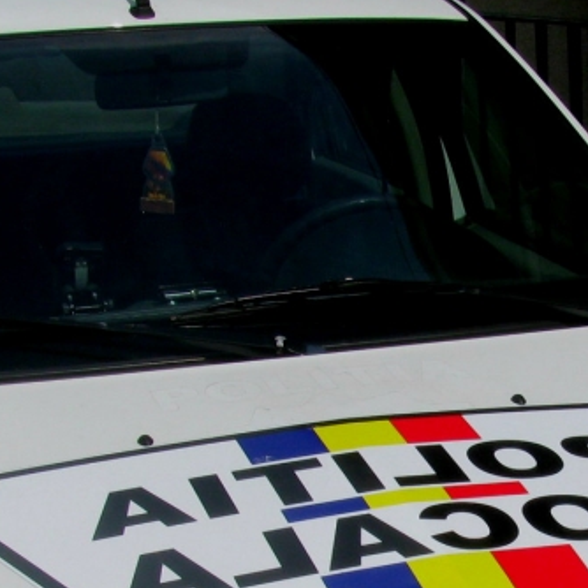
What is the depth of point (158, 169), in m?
3.346
